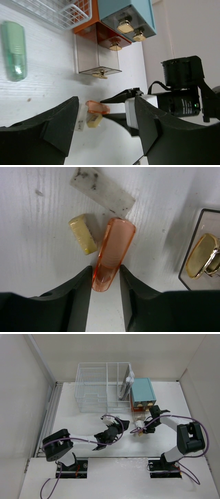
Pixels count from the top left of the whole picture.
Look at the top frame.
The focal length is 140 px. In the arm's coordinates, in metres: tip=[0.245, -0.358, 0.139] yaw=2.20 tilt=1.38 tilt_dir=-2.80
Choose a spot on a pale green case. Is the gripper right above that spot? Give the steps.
Pale green case: at (14, 51)
Where the gripper would land: (40, 109)
Offset right in the picture ≈ -0.060 m
Offset up in the picture ≈ 0.072 m
Picture right, in the arm's axes = (cos(yaw), sin(yaw)) = (cos(2.20), sin(2.20)) = (-0.589, 0.808)
Picture up, in the arm's axes = (-sin(yaw), cos(yaw)) = (-0.808, -0.589)
Move = offset right * picture right + offset up * picture up = -0.060 * (-0.589, 0.808) + 0.072 * (-0.808, -0.589) = (-0.023, -0.091) m
New position = tip + move = (0.245, -0.358) + (-0.023, -0.091) = (0.222, -0.449) m
Length of the move = sqrt((-0.023)^2 + (-0.091)^2) = 0.094 m
Lined up (within 0.02 m)? 0.094 >= 0.02, so no
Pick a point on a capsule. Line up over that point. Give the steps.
Capsule: at (98, 107)
Where the gripper would land: (40, 109)
Offset right in the picture ≈ 0.132 m
Offset up in the picture ≈ 0.021 m
Picture right, in the arm's axes = (cos(yaw), sin(yaw)) = (cos(2.20), sin(2.20)) = (-0.589, 0.808)
Picture up, in the arm's axes = (-sin(yaw), cos(yaw)) = (-0.808, -0.589)
Move = offset right * picture right + offset up * picture up = 0.132 * (-0.589, 0.808) + 0.021 * (-0.808, -0.589) = (-0.095, 0.094) m
New position = tip + move = (0.245, -0.358) + (-0.095, 0.094) = (0.150, -0.264) m
Length of the move = sqrt((-0.095)^2 + 0.094^2) = 0.134 m
Lined up before moving (within 0.02 m)? 0.134 >= 0.02, so no
